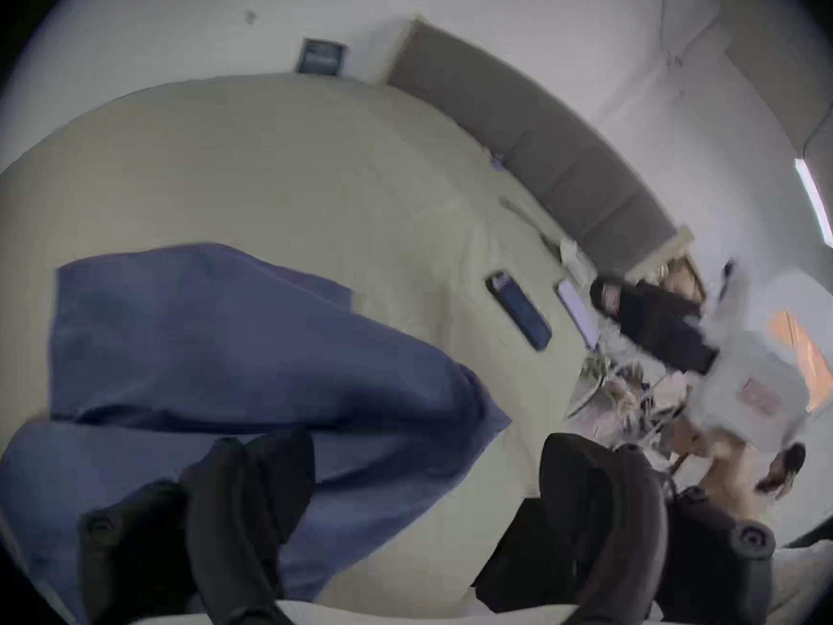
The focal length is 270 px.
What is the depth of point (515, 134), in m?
0.651
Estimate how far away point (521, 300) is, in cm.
43.9
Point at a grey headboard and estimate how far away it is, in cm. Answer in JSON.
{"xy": [577, 177], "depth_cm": 61.0}
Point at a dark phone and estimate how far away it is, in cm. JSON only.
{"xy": [501, 282], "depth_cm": 43.2}
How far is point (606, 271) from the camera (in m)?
0.667
